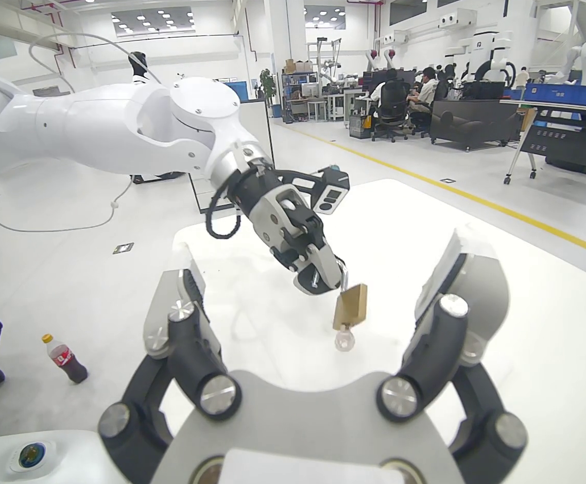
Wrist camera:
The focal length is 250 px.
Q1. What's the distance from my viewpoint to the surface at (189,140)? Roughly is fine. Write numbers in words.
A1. Twenty-six centimetres

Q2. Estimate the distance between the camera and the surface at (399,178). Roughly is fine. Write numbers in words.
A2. Two hundred forty-nine centimetres

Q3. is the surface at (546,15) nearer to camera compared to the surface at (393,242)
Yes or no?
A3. No

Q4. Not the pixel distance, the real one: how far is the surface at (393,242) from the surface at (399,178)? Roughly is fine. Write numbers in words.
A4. Two hundred thirty-six centimetres

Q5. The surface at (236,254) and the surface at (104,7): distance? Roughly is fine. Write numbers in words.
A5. Seven hundred sixty-six centimetres

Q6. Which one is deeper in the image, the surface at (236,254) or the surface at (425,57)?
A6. The surface at (425,57)

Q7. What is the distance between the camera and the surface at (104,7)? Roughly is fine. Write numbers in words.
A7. Four hundred sixty centimetres

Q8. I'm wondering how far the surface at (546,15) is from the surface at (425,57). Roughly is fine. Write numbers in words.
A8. Two hundred twenty-seven centimetres

